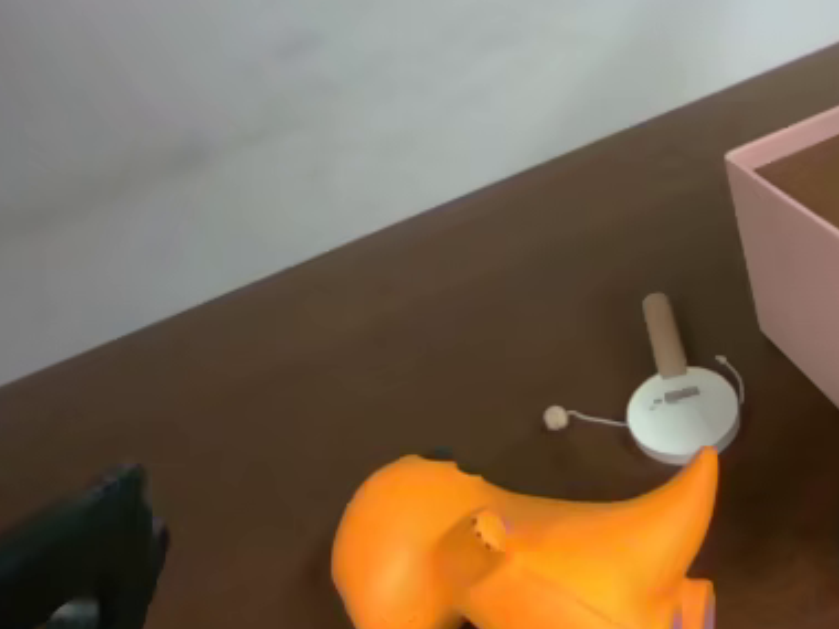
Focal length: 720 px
[INFO] Hand cam up/down from the gripper's centerline for the orange toy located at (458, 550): down
[INFO] the orange toy depth estimate: 23.5cm
[INFO] fingertip-to-white disc distance: 24.5cm
[INFO] lateral gap from the jaws to the orange toy: left 1.6cm
